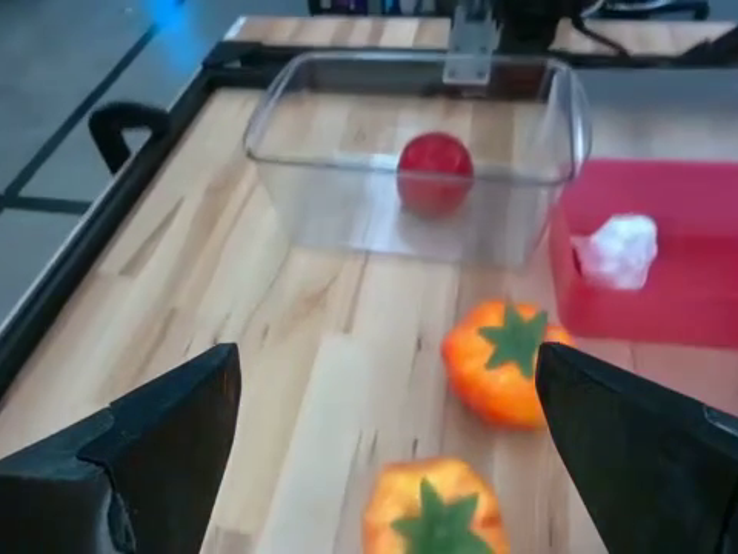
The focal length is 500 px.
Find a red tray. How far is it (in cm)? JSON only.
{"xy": [732, 274], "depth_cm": 37.7}
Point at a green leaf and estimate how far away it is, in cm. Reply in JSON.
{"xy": [517, 337], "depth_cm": 29.4}
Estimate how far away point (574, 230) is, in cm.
40.4
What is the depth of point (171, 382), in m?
0.085
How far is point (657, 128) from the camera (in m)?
0.477
